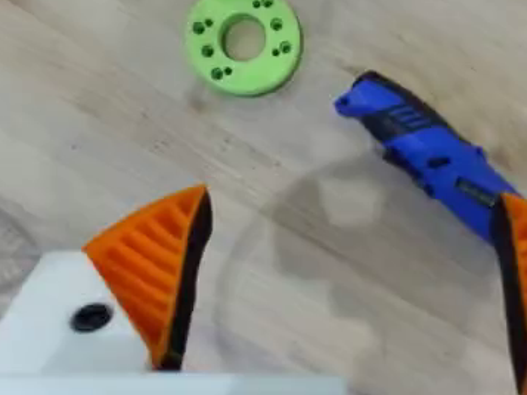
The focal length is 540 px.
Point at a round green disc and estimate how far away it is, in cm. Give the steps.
Position in the image: (242, 2)
Edge pixels: (185, 39), (301, 39)
Apparent span = 301 - 185 = 116 px
Actual span: about 9.0 cm
Depth = focal length * actual span / apparent span = 540 * 9.0 / 116 = 41.9 cm
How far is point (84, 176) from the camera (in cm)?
43.8
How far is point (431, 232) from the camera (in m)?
0.445
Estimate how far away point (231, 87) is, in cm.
42.0
